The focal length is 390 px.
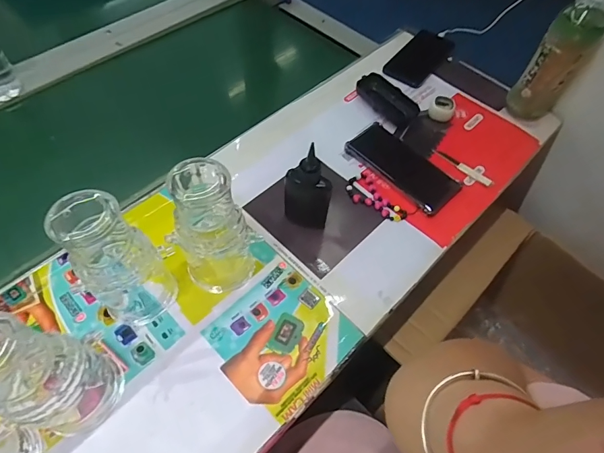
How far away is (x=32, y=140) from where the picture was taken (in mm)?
697

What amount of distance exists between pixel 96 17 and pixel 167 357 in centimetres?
94.3

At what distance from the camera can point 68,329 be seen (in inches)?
17.08

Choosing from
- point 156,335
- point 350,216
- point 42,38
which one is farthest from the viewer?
point 42,38

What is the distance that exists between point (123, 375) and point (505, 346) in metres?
0.75

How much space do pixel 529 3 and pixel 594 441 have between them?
0.98 metres

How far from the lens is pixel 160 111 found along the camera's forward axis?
33.98 inches

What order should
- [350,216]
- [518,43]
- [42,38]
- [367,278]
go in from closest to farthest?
[367,278], [350,216], [518,43], [42,38]

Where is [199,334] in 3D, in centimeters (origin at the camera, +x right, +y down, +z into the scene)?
(-11.4, 12.1, 44.1)

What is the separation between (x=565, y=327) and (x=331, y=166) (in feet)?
1.93

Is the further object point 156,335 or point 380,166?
point 380,166

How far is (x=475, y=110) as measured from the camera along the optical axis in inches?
25.56

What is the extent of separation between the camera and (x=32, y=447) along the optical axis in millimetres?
367

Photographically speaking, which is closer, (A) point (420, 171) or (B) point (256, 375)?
(B) point (256, 375)

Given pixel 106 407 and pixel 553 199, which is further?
pixel 553 199

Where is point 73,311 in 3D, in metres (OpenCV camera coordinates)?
(-0.259, 0.096, 0.446)

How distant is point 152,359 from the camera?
16.78 inches

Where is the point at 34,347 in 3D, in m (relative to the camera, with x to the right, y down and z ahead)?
(-0.207, 0.094, 0.304)

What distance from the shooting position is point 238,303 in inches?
18.31

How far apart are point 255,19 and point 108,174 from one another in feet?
1.54

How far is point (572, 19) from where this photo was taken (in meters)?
0.52

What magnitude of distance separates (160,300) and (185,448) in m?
0.16

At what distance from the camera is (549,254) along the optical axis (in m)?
0.69
